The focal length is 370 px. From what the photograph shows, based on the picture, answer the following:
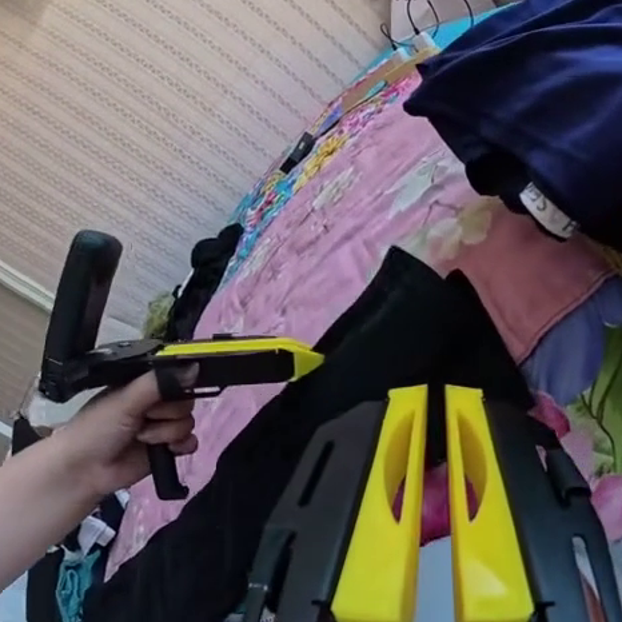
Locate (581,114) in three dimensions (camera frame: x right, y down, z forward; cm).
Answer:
(9.8, -8.6, 11.4)

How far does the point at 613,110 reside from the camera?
95 millimetres

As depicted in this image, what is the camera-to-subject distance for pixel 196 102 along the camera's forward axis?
1.513 m

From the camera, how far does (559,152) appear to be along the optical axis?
117 mm

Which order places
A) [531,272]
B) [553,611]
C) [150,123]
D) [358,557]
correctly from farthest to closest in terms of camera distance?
1. [150,123]
2. [531,272]
3. [358,557]
4. [553,611]

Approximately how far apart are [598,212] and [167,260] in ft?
6.866

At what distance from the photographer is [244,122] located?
62.92 inches

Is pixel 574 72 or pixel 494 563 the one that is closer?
pixel 494 563

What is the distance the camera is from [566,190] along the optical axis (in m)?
0.108

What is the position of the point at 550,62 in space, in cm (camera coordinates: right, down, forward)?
(10.4, -13.2, 14.0)

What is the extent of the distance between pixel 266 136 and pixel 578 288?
1.714 meters

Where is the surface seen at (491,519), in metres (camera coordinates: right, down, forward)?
(0.035, 0.042, 0.060)

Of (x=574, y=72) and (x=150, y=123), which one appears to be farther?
(x=150, y=123)

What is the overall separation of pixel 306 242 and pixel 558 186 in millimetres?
487

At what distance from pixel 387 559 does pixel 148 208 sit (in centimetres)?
200.3

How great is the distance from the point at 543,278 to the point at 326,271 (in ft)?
0.958

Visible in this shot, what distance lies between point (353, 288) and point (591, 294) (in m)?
0.236

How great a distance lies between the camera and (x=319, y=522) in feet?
0.229

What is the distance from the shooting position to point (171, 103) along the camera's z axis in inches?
59.06

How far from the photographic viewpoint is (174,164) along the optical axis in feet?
5.519

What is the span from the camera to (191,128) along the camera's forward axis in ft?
5.207

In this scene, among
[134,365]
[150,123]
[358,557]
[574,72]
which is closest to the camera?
[358,557]

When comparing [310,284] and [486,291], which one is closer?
[486,291]
